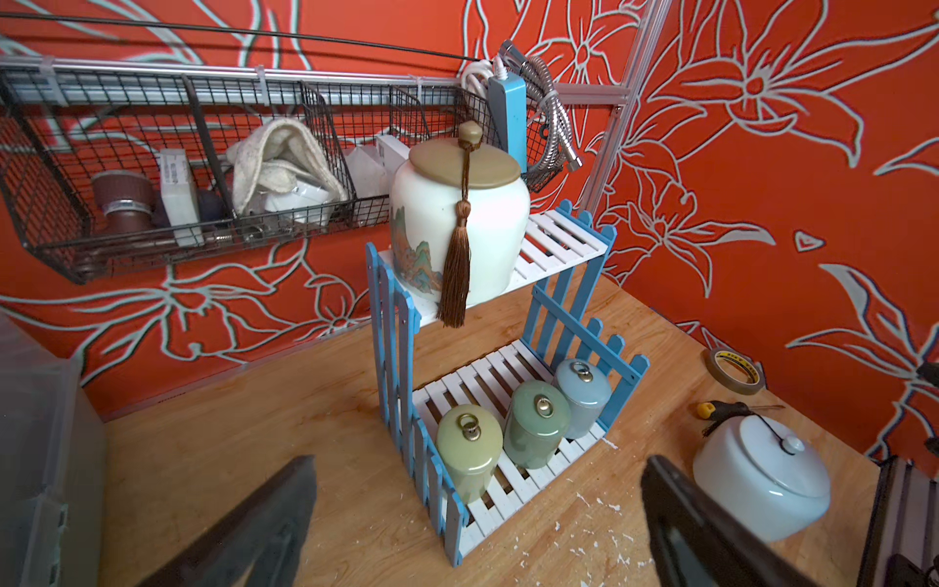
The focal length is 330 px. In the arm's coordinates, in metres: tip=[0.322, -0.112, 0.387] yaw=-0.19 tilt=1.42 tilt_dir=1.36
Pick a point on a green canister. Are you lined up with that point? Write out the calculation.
Green canister: pixel (539, 414)
Spot straight below the gripper: below the image
Gap right in the image ~ 0.113 m
Gap up in the image ~ 0.200 m
Image right, in the arm's axes = (cos(yaw), sin(yaw)) = (cos(-0.19), sin(-0.19)) = (0.982, -0.189)
Image up, in the arm's axes = (-sin(yaw), cos(yaw)) = (0.189, 0.982)
Move = gap right * image right + gap up * image up = 0.113 * (0.982, -0.189) + 0.200 * (0.189, 0.982) = (0.149, 0.175) m
New position = tip + move = (0.322, -0.112) + (0.149, 0.175) = (0.471, 0.063) m
Length of the move = sqrt(0.149**2 + 0.175**2) = 0.230 m
Lined up (within 0.02 m)? 0.230 >= 0.02, so no
